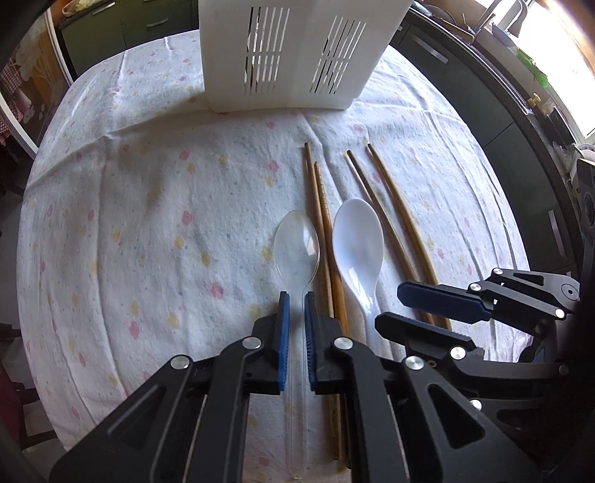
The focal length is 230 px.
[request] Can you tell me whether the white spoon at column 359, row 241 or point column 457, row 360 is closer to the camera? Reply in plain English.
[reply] The nearer to the camera, of the white spoon at column 359, row 241 and point column 457, row 360, is point column 457, row 360.
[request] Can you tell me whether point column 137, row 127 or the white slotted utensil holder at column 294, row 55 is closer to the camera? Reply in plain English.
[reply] The nearer to the camera, of point column 137, row 127 and the white slotted utensil holder at column 294, row 55, is the white slotted utensil holder at column 294, row 55.
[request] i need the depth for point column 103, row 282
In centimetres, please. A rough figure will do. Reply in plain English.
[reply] Point column 103, row 282 is at a depth of 11 centimetres.
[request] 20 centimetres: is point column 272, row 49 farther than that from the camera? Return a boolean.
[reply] False
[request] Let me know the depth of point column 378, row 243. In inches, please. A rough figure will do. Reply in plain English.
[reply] From where the picture was taken, point column 378, row 243 is about 6 inches away.
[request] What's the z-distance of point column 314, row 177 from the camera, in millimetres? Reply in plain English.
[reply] Point column 314, row 177 has a depth from the camera of 156 millimetres.
